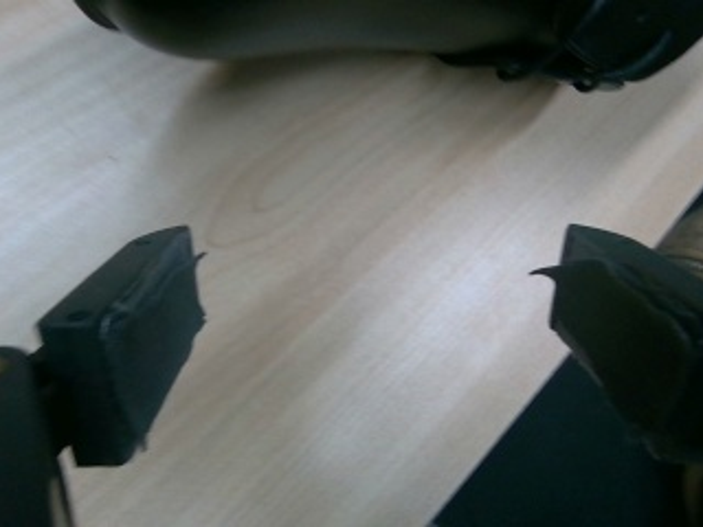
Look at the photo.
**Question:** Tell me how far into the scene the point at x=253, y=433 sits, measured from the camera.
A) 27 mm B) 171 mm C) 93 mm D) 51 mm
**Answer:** B

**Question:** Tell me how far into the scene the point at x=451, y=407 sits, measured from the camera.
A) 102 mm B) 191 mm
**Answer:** B

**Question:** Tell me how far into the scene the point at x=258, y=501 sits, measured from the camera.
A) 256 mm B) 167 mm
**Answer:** B

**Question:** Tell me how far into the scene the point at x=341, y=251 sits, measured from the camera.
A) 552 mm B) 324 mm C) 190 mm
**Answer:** C

